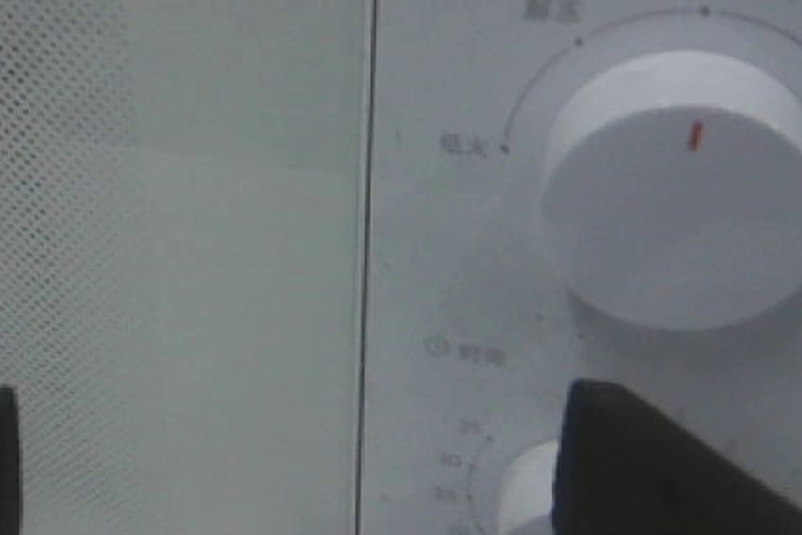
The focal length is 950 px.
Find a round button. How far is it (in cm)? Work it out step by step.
Position in the image: (684, 188)
Endpoints: (683, 52), (683, 329)
Span in the image = 329 - 52 = 277 px
True span ≈ 3.9 cm
Distance from the camera = focal length · true span / span in the image = 950 · 3.9 / 277 = 13.4 cm
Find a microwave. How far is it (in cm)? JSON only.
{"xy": [291, 127], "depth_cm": 15.8}
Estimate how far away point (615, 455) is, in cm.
10.2
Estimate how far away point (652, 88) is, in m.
0.13
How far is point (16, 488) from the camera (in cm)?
11.6
